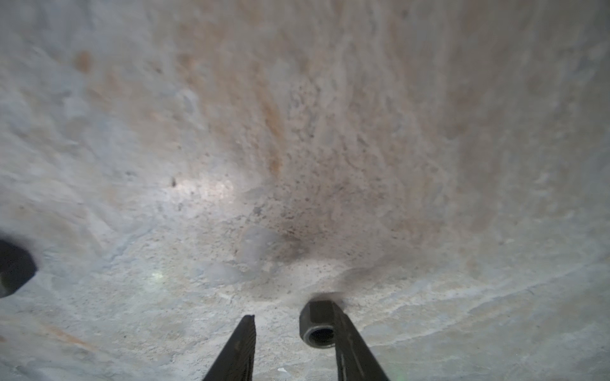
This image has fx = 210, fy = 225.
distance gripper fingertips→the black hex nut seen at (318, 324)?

0.013 m.

